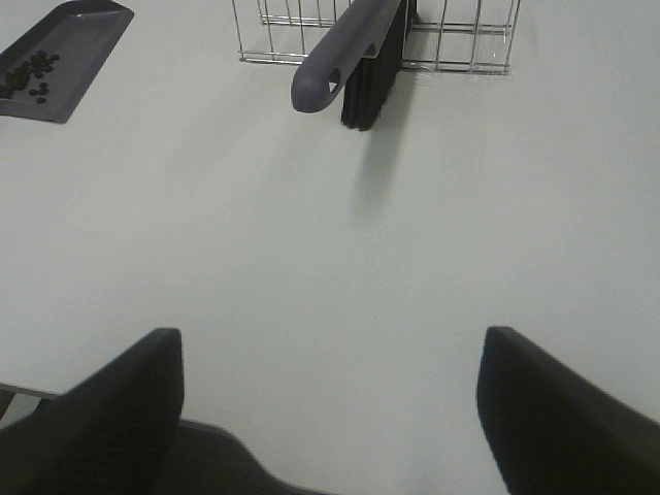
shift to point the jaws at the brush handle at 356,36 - right 2.5 centimetres, up 6.9 centimetres
